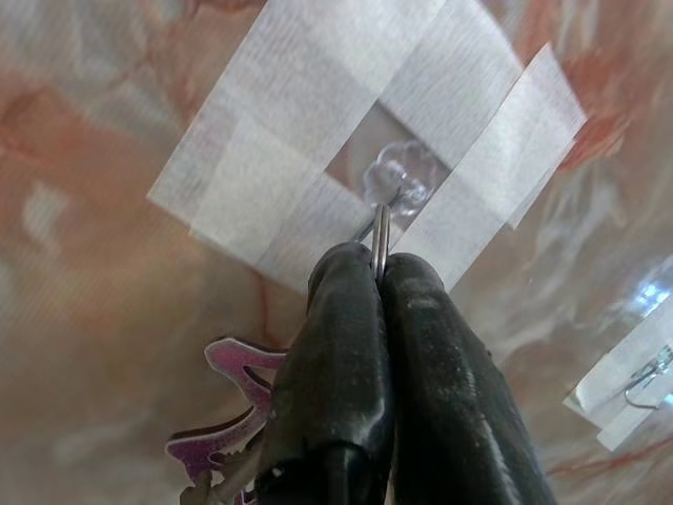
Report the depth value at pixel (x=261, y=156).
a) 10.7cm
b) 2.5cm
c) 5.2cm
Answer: a) 10.7cm
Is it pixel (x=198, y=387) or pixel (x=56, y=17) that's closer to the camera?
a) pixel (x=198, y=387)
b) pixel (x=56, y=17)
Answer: b) pixel (x=56, y=17)
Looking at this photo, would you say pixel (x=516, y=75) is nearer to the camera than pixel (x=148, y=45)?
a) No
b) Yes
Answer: a) No
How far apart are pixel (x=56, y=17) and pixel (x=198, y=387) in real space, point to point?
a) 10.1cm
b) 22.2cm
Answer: a) 10.1cm
